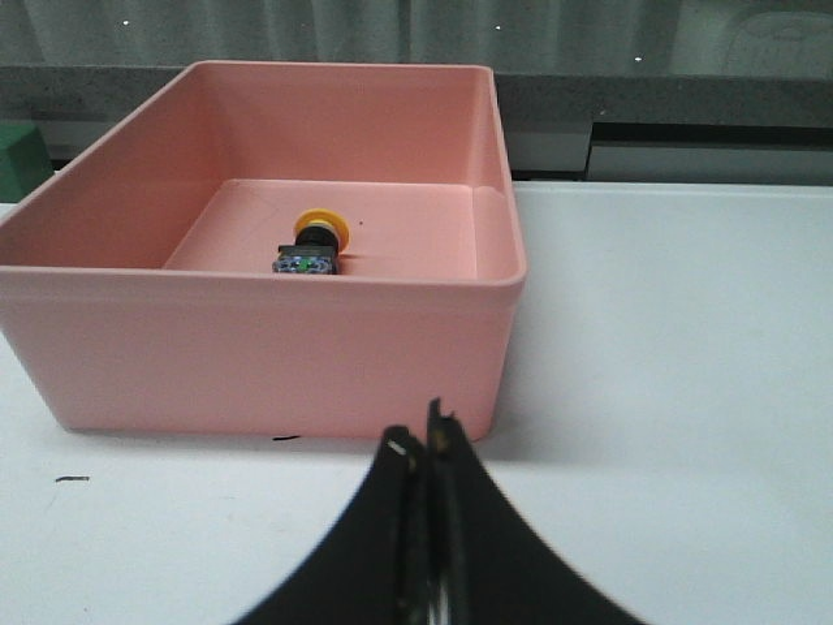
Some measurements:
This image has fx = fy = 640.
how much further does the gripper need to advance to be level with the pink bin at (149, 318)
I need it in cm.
15.8 cm
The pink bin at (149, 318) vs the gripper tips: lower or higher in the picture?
Higher
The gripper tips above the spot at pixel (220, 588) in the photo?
Yes
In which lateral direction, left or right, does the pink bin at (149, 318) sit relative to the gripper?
Left
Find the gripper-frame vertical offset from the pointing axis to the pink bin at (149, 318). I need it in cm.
3.5 cm down
